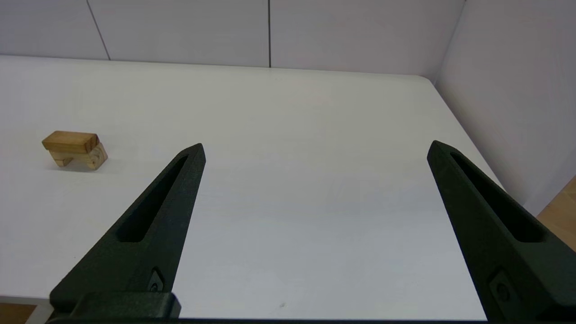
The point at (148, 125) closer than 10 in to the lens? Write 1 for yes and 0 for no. 0
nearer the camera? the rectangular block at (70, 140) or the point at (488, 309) the point at (488, 309)
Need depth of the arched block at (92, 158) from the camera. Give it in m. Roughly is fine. about 0.39 m
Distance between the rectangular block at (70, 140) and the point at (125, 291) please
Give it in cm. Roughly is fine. about 40 cm
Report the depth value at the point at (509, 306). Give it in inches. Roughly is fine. about 3 in
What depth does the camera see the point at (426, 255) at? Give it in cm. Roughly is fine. about 31 cm
